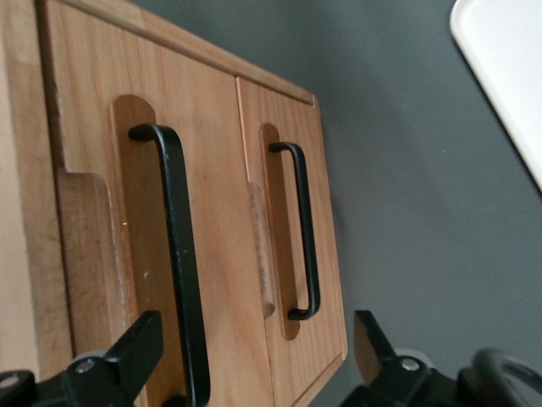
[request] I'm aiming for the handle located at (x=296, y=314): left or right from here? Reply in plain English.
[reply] Easy: right.
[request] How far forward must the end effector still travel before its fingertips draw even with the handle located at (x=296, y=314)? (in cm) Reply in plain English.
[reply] 15.1 centimeters or so.
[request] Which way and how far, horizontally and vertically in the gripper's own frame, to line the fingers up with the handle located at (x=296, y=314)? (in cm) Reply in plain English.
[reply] Move the gripper 3.0 centimeters right and 7.3 centimeters down.
